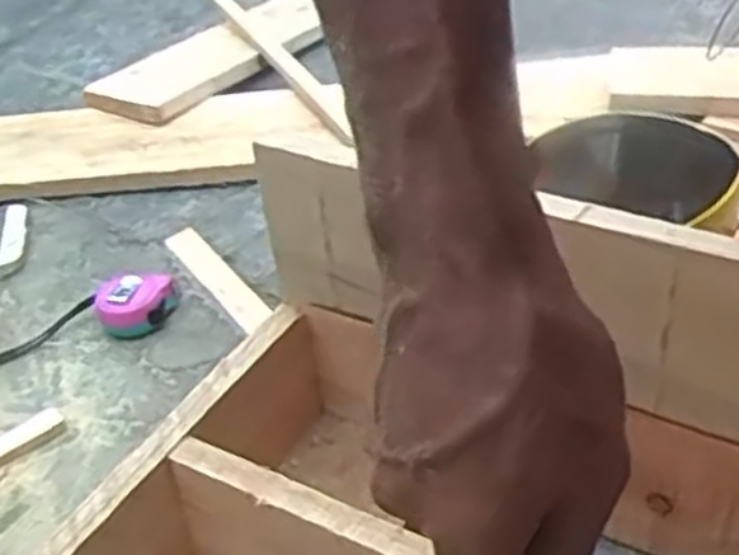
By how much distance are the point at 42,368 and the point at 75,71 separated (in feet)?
1.73

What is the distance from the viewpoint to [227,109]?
1043 millimetres

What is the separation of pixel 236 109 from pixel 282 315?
1.533 ft

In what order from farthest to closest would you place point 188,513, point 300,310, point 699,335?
point 300,310, point 188,513, point 699,335

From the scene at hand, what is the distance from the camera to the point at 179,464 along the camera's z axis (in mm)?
548

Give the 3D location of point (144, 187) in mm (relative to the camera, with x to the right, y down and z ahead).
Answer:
(-219, -87, 976)

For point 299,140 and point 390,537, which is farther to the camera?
point 299,140

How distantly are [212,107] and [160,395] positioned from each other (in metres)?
0.39

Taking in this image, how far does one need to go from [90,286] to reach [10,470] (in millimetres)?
213

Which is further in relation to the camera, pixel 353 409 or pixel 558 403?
pixel 353 409

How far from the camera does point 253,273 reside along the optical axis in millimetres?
871

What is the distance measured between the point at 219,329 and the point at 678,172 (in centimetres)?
37.5

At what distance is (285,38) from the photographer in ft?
3.77

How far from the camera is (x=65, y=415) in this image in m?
0.74

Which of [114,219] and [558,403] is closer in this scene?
[558,403]

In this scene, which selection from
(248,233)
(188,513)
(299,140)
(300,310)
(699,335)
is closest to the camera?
(699,335)

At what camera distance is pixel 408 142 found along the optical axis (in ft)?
0.92

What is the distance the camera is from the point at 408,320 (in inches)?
11.50

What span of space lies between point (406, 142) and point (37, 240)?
72.0 cm

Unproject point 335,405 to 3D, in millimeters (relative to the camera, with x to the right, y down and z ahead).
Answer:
(-23, 89, 693)

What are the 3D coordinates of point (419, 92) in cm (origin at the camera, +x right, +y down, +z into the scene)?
(1.3, -5.0, 27.4)

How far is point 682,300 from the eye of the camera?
0.48 meters

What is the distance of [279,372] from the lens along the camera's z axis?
0.63 meters
